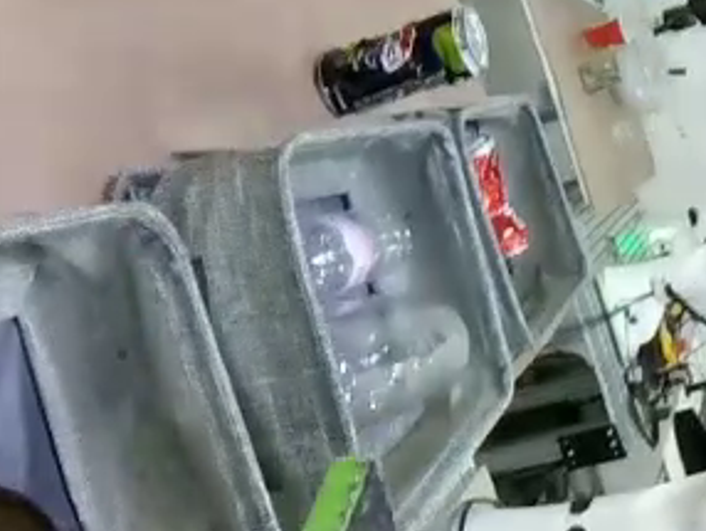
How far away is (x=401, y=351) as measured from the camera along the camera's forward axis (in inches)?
22.16

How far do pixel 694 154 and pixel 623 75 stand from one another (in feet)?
2.43

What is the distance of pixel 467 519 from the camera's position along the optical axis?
1.00 m

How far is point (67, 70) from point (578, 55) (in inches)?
72.56

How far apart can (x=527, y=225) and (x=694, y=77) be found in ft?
7.73

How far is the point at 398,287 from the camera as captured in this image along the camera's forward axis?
26.56 inches

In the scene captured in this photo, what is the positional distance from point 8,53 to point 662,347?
2004 millimetres

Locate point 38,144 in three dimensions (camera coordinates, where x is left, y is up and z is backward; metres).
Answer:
(0.160, 0.059, -0.433)

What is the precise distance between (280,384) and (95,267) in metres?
0.11

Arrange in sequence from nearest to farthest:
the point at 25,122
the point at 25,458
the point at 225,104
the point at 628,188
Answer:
1. the point at 25,458
2. the point at 25,122
3. the point at 225,104
4. the point at 628,188

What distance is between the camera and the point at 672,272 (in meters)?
2.00

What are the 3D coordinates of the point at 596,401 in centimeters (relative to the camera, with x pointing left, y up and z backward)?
(-59.5, -34.1, -214.4)

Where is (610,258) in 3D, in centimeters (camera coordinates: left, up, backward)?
(-61.3, 1.5, -207.6)

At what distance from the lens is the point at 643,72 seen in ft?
9.00

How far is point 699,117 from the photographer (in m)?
3.05

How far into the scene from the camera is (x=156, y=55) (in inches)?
21.03

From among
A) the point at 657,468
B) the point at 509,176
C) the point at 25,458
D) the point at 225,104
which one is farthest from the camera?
the point at 657,468

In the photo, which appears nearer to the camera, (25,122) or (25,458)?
(25,458)

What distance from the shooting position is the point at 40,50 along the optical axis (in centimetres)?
44.5

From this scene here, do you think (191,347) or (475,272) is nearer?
(191,347)

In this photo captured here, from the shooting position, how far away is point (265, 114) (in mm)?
630

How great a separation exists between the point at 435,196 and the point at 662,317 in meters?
1.67

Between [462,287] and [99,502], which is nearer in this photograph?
[99,502]
